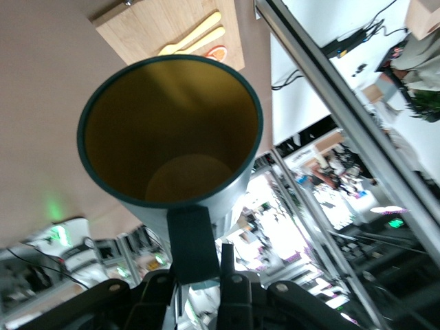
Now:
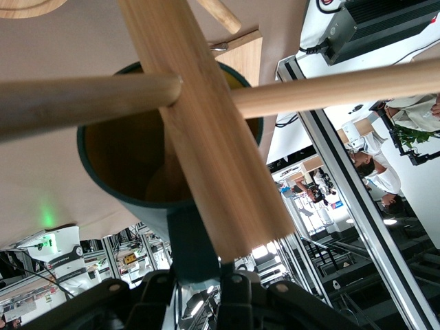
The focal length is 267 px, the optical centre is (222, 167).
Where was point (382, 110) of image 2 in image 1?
[389, 68]
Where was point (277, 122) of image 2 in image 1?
[273, 84]
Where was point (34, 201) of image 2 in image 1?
[29, 183]
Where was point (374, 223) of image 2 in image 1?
[379, 143]
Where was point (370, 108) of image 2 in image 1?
[376, 70]
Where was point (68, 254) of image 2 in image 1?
[78, 246]
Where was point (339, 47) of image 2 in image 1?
out of view
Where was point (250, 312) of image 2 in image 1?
on the gripper
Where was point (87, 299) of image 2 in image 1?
on the gripper
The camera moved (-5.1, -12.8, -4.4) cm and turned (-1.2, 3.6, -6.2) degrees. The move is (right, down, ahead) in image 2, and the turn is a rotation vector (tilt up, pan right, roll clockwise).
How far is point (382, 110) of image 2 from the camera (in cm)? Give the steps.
In image 1: (389, 68)
Lens distortion: small
With the camera's turn undone = (389, 68) rotated by (1.2, -3.6, 6.2) degrees = (377, 83)
Parallax in y = 83 − 110 = -27 px
Pixels from centre = 83 − 167 = -84 px
Depth = (focal length × move down − pixels from centre × move ahead) / parallax = (267 × (-12.8) − (-84) × (-4.4)) / (-27) = (-3417.6 − 369.6) / (-27) = -3787.2 / (-27) = 140.3 cm
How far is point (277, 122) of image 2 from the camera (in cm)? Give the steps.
In image 1: (273, 84)
Lens distortion: small
With the camera's turn undone = (273, 84) rotated by (1.2, -3.6, 6.2) degrees = (265, 84)
Parallax in y = 84 − 122 = -38 px
Pixels from centre = 84 − 167 = -83 px
Depth = (focal length × move down − pixels from centre × move ahead) / parallax = (267 × (-12.8) − (-83) × (-4.4)) / (-38) = (-3417.6 − 365.2) / (-38) = -3782.8 / (-38) = 99.5 cm
